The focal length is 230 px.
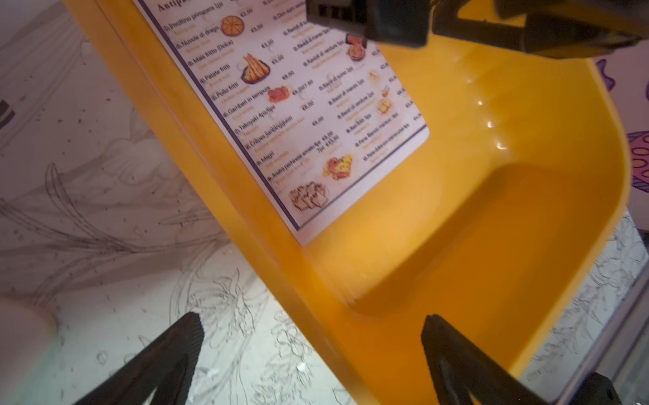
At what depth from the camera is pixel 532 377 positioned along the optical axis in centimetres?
22.0

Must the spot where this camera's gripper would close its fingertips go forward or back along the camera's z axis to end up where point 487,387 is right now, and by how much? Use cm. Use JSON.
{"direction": "back", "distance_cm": 3.4}

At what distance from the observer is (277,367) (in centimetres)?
15.8

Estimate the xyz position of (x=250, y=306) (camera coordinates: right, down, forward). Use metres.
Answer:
(-0.043, 0.070, 0.157)

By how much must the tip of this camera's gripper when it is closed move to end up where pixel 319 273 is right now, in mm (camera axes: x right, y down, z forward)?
(4, 1, 72)

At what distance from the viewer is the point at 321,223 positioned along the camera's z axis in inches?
6.70

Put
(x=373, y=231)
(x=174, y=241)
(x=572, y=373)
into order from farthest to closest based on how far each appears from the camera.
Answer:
(x=572, y=373) → (x=373, y=231) → (x=174, y=241)

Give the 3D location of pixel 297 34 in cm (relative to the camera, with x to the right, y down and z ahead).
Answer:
(-1.2, -11.8, 17.4)

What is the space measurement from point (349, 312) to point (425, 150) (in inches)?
5.58

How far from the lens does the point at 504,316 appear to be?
0.139 m

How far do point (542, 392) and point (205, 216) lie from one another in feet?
1.129

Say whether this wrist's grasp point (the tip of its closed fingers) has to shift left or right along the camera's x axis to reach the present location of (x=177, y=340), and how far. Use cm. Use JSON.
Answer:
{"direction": "left", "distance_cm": 4.8}

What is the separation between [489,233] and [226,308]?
0.699ft

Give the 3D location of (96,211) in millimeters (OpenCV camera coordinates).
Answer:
(-130, 8, 136)

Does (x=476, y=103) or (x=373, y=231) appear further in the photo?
(x=476, y=103)

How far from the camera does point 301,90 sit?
0.565ft

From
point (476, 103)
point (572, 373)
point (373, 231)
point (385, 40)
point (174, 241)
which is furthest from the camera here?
point (572, 373)

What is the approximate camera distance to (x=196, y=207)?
152 mm

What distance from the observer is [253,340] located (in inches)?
6.11

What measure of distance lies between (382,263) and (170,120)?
6.43 inches

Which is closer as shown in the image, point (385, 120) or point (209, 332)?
point (209, 332)

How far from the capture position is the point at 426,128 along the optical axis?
0.199 meters

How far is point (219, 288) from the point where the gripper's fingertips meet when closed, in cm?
8.5

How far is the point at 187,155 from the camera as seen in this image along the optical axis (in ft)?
0.289

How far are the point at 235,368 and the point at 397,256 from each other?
0.138m

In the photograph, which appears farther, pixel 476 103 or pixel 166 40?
pixel 476 103

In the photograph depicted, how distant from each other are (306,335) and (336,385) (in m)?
0.107
